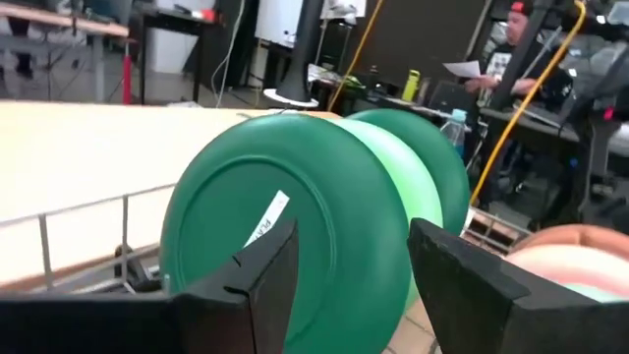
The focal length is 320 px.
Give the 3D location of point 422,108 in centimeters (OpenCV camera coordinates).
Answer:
(74.5, -51.0, 225.9)

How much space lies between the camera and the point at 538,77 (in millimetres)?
1064

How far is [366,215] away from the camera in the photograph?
227mm

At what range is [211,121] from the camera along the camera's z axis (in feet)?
3.416

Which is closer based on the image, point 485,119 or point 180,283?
point 180,283

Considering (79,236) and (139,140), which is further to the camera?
(139,140)

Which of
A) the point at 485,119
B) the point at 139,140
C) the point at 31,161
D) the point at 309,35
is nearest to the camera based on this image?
the point at 31,161

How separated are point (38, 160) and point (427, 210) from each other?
28.05 inches

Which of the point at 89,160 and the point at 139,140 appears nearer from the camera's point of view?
the point at 89,160

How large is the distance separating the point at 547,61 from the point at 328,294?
4.010 feet

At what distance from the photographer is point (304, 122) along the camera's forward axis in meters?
0.264

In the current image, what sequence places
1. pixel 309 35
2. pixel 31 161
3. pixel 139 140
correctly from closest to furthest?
pixel 31 161 → pixel 139 140 → pixel 309 35

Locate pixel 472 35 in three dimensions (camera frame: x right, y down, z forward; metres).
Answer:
(1.386, -1.292, 2.822)

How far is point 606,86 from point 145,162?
3.267 feet

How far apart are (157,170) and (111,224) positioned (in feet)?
0.668

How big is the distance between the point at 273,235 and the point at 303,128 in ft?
0.584

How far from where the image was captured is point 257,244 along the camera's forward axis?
8.5 centimetres

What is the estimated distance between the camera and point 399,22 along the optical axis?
3.232 m

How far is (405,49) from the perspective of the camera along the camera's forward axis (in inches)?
125.76

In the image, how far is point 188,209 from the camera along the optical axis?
0.281 metres

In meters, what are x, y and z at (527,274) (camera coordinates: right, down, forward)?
(0.043, 0.019, 0.065)

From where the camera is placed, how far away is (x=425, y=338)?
0.452 meters
